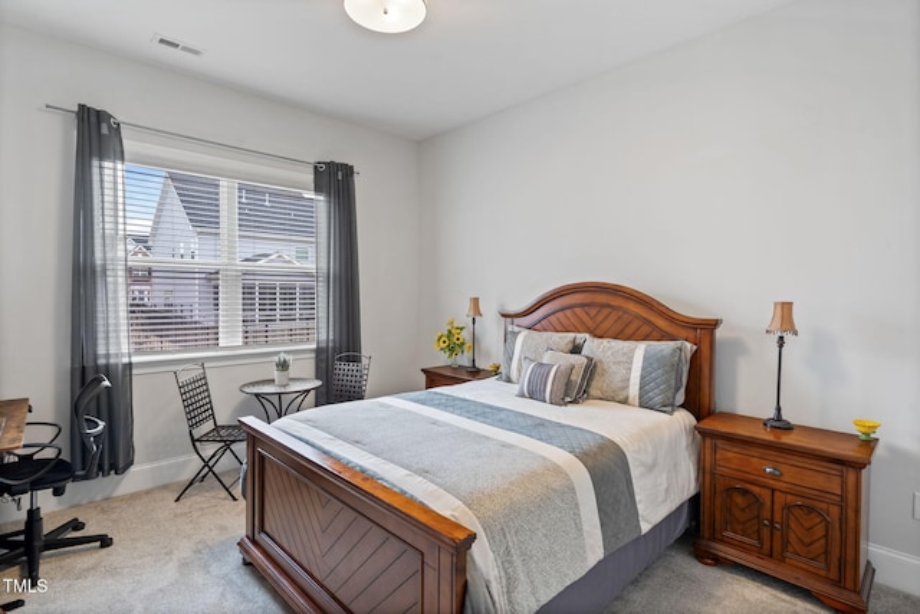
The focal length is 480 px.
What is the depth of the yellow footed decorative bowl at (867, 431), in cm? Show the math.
Edges: (853, 425), (881, 425)
Actual size ≈ 12.5 cm
Apparent size = 881 - 853 = 28 px
Distance from the camera = focal length · actual size / apparent size = 480 · 12.5 / 28 = 214.3 cm
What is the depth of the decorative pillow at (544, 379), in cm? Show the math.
Edges: (520, 376), (566, 386)
Actual size ≈ 27.2 cm
Apparent size = √((566 - 520)² + (386 - 376)²) = 47 px
Distance from the camera = focal length · actual size / apparent size = 480 · 27.2 / 47 = 277.8 cm
